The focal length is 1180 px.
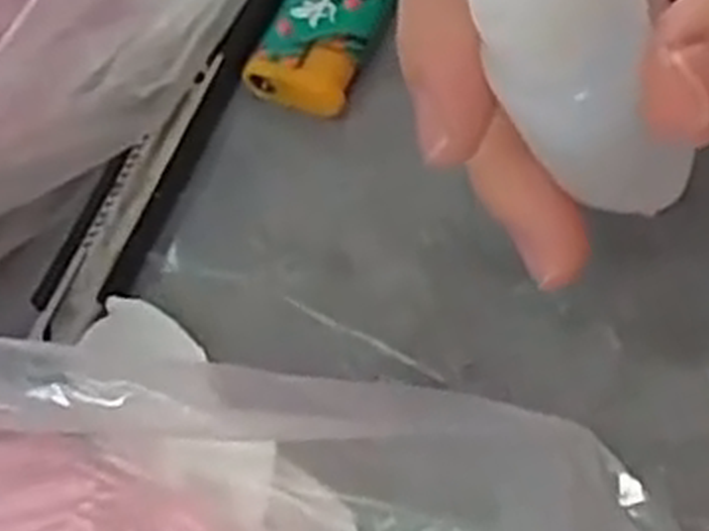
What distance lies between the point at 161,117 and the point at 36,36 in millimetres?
33

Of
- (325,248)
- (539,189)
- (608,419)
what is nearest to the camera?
(539,189)

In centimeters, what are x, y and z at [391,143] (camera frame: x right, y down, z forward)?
(0.8, -2.6, 25.5)

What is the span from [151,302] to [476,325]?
0.214ft

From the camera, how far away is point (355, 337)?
234mm

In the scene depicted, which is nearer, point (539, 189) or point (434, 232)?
point (539, 189)

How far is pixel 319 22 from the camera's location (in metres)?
0.260

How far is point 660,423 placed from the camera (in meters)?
0.221

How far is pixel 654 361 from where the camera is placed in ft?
0.745

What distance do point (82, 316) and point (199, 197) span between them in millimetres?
37

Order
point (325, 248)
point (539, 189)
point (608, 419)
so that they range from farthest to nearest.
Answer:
1. point (325, 248)
2. point (608, 419)
3. point (539, 189)

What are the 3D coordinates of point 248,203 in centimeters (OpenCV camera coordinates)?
(-2.3, -1.3, 25.2)

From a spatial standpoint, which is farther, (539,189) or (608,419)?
(608,419)

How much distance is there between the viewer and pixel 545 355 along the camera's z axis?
0.230 m

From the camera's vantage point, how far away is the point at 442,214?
0.245 m

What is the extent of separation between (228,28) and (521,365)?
0.324 feet

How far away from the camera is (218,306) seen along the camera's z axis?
0.239 meters

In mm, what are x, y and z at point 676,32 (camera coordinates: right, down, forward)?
(45, -32, 161)

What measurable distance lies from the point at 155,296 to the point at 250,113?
4.9 cm

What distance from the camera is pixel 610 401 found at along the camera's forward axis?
0.224 metres

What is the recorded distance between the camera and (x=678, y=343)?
0.228 meters

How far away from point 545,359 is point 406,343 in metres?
0.027

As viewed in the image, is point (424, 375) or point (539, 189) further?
point (424, 375)
